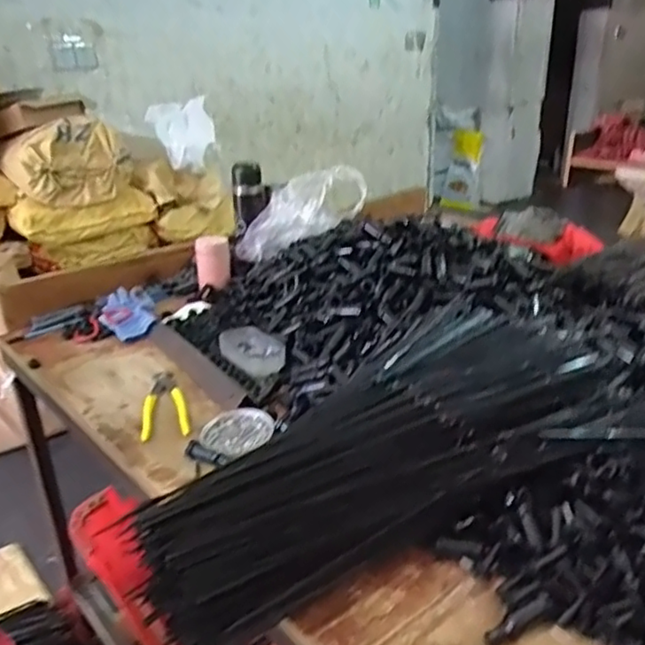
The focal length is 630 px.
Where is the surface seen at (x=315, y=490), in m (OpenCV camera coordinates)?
(-0.006, 0.156, 0.589)

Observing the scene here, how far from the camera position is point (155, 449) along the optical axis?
797 mm

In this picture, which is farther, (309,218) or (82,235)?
(82,235)

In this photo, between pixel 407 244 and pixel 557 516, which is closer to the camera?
pixel 557 516

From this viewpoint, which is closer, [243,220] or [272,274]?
[272,274]

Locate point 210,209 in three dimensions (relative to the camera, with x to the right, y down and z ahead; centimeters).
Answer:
(-40.7, -41.0, 230.0)

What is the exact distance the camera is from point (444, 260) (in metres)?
1.006

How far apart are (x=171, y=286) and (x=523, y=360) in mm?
755

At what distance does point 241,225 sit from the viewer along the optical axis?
4.290 ft

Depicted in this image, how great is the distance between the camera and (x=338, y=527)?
1.853 ft

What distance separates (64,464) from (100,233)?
0.764m

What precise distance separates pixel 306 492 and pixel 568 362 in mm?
356

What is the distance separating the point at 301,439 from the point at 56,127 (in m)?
1.693

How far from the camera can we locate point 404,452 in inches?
24.62

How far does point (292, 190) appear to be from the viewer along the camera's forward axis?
1.220 metres

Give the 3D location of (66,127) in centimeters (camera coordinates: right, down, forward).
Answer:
(-79.2, -60.3, 195.7)

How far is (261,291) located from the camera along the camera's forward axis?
1109 millimetres

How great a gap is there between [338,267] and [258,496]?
554 millimetres

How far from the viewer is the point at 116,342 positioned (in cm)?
107.5

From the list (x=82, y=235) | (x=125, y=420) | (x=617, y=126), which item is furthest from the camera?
(x=617, y=126)

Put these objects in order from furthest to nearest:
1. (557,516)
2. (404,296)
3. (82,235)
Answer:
(82,235), (404,296), (557,516)

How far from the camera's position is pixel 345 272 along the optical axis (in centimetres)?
104.7

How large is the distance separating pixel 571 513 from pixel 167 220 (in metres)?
1.878
